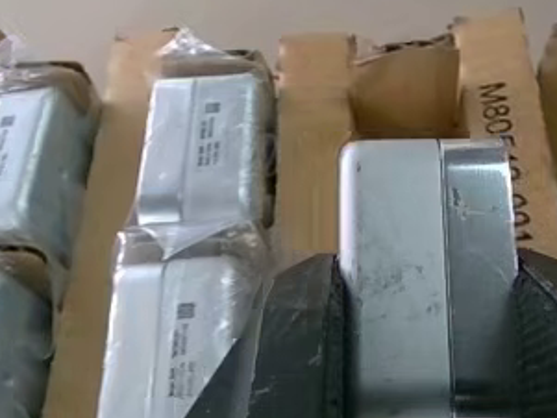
what is distance of the spot at pixel (226, 245) to the camera
[cm]
Answer: Looking through the camera, the spot at pixel (226, 245) is about 14.2 cm away.
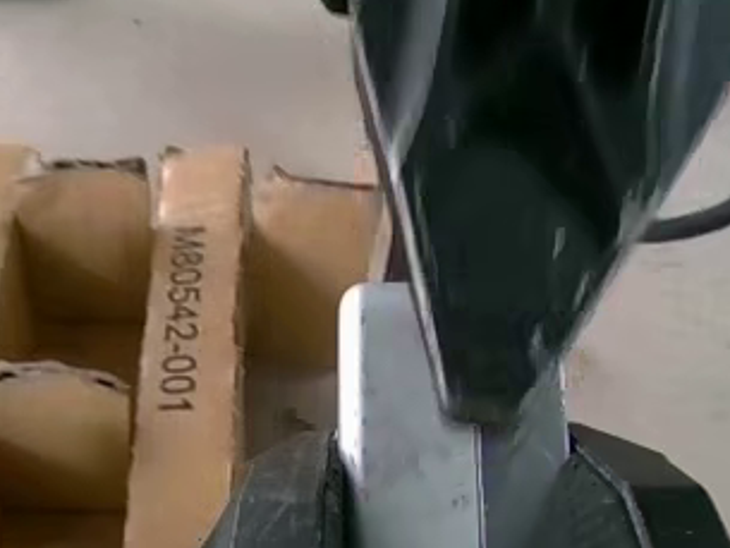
what is distance of the spot at pixel (403, 29) to the camera
[cm]
Answer: Looking through the camera, the spot at pixel (403, 29) is about 7.2 cm away.
